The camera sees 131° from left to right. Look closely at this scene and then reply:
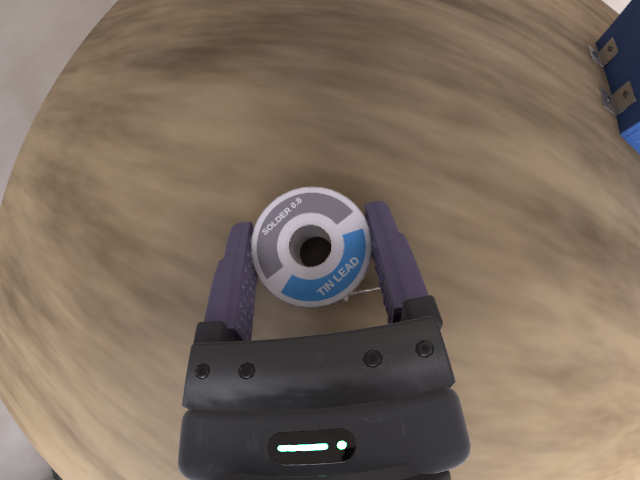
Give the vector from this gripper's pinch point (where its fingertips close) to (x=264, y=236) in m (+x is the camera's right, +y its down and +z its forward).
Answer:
(-0.019, 0.005, -0.012)

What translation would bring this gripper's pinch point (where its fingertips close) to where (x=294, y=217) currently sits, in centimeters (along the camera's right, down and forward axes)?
(-0.6, -0.3, -1.1)

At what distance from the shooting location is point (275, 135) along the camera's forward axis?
170mm

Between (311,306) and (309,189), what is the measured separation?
50 millimetres

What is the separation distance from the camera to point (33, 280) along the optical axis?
0.576 feet

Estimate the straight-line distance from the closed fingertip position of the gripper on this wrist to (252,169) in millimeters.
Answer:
65

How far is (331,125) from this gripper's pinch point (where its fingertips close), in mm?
77

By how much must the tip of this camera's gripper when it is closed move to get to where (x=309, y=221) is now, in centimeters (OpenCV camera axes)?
(0.0, -0.1, -1.2)

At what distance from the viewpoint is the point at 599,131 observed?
0.151 metres

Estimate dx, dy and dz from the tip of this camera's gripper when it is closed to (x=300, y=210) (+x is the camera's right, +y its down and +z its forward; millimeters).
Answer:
(-4, -6, -11)

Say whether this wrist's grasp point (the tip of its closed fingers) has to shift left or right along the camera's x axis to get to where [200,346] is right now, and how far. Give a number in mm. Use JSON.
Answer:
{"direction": "left", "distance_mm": 29}

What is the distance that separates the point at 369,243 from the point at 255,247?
0.048m

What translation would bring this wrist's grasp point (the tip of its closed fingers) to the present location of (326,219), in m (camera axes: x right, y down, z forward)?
(0.008, -0.002, -0.013)

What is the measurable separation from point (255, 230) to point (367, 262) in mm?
50

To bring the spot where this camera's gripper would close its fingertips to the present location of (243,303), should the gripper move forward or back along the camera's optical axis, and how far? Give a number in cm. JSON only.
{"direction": "back", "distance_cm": 3.3}

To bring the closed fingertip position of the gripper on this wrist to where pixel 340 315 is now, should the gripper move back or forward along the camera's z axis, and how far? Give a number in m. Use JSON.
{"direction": "forward", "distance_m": 0.020}

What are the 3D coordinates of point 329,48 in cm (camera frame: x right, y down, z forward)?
(0.7, -14.6, 17.9)

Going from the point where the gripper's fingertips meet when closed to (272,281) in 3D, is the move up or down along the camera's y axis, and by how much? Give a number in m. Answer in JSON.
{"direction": "down", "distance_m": 0.024}

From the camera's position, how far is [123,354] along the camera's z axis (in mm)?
157

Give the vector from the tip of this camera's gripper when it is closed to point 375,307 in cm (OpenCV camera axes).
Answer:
(3.5, 4.4, 1.9)
